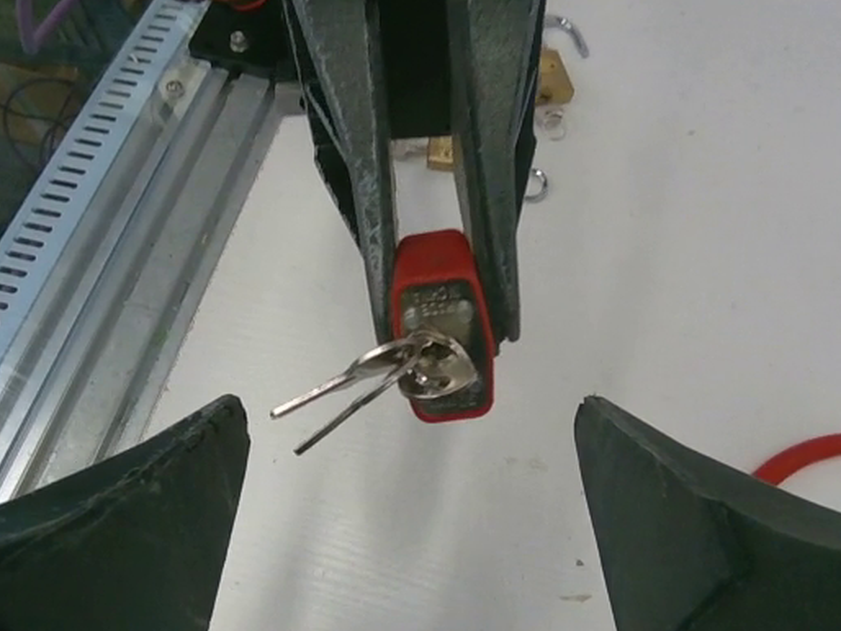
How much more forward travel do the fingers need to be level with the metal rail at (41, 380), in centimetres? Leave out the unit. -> 11.6
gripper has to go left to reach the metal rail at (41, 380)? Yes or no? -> Yes
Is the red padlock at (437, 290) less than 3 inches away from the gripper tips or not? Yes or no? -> Yes
